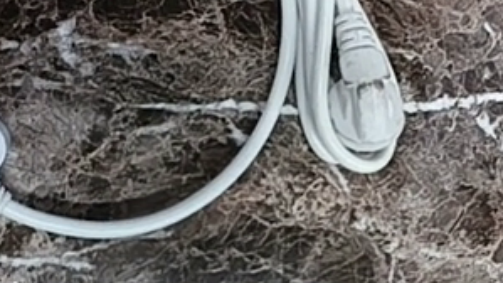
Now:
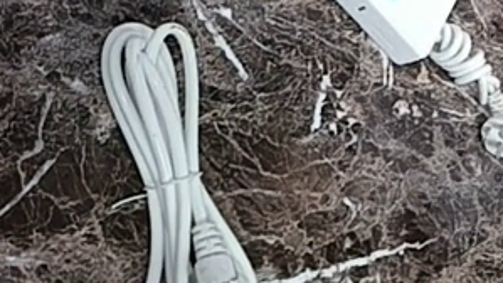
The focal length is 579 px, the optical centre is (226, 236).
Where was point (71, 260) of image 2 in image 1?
[186, 51]
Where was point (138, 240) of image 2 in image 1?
[266, 35]
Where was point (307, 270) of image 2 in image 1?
[444, 96]
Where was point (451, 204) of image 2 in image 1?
out of view
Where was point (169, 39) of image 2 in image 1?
out of view
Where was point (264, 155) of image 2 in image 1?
out of view
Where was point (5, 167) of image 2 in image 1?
out of view
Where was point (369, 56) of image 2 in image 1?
out of view
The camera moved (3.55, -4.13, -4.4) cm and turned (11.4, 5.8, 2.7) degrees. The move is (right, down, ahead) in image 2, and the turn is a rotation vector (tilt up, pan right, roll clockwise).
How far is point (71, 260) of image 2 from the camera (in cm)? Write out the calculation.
Match in image 1: (186, 51)
Lens distortion: too large to triangulate
Depth by eye ~ 29.0 cm
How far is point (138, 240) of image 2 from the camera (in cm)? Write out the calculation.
Match in image 1: (266, 35)
Lens distortion: too large to triangulate
Depth by eye ~ 30.6 cm
